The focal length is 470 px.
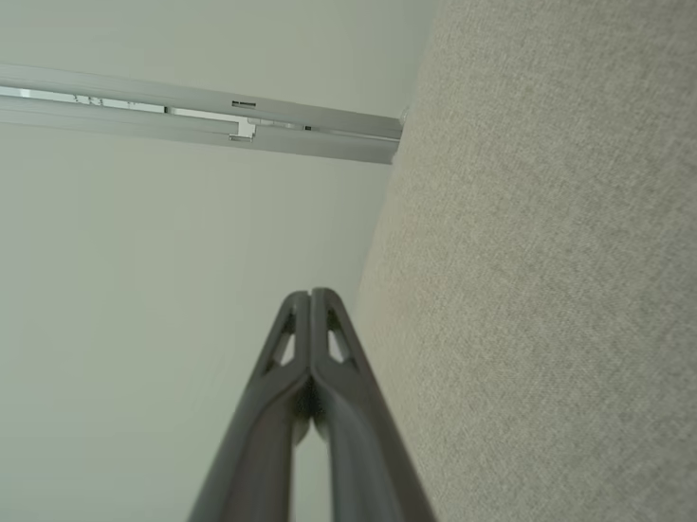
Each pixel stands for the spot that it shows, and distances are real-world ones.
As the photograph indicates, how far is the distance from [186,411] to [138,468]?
18.2cm

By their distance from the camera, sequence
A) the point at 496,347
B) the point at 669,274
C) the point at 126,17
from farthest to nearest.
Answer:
the point at 126,17, the point at 496,347, the point at 669,274

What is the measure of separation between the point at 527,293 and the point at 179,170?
57.2cm

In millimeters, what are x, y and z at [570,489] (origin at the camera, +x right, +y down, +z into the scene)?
(80, 83, 175)

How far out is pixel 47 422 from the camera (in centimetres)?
80.5

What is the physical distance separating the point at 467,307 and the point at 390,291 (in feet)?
0.361

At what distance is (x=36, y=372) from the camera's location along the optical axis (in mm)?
757

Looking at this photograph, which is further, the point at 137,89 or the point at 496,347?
the point at 137,89

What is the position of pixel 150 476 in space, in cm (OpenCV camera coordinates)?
(-40.5, 44.3, 90.7)

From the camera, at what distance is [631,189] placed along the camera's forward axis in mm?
162

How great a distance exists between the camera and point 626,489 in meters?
0.154

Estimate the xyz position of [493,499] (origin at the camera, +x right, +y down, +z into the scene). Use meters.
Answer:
(0.064, 0.107, 0.214)

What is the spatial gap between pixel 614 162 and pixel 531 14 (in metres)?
0.094

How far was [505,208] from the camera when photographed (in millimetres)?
223

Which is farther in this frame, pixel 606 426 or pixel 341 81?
pixel 341 81

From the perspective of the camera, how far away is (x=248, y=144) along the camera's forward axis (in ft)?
2.121

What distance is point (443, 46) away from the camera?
31.1cm

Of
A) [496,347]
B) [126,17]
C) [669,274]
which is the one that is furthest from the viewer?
[126,17]

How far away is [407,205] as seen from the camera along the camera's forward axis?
0.340 metres

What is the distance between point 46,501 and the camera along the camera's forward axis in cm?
89.2

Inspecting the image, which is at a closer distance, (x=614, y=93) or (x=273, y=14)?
(x=614, y=93)

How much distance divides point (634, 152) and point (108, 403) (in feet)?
2.928

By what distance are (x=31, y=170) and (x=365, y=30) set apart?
1.647 feet
